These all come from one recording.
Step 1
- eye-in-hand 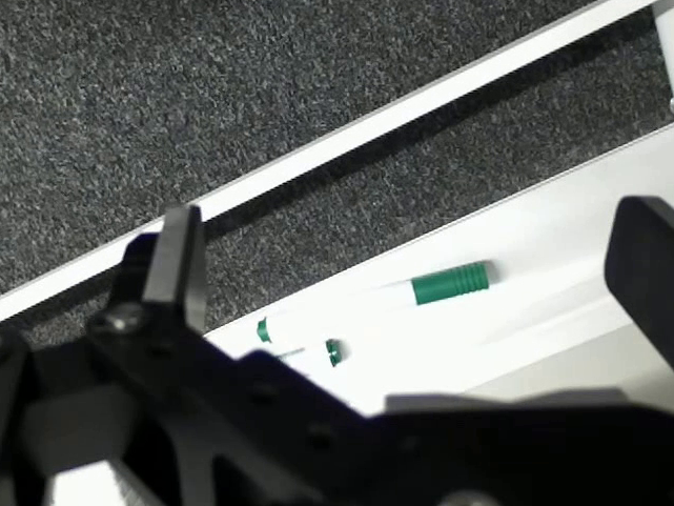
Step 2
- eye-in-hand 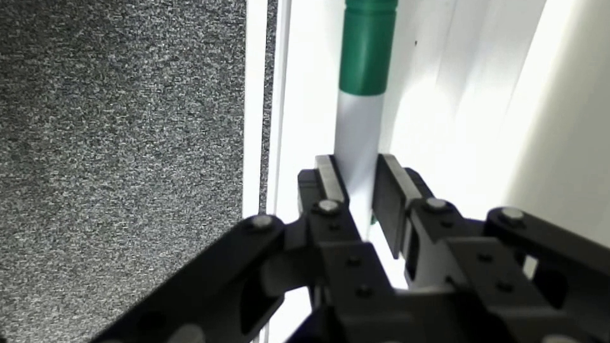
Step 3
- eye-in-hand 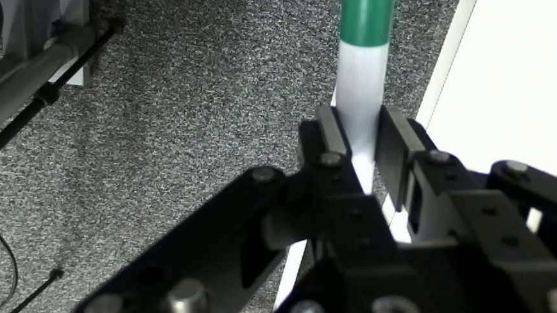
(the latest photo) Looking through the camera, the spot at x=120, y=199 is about 1.084m away.
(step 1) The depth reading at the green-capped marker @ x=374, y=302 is 0.439m.
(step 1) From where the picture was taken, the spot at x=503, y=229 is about 0.425m away.
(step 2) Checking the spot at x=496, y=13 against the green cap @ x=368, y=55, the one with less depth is the green cap @ x=368, y=55.
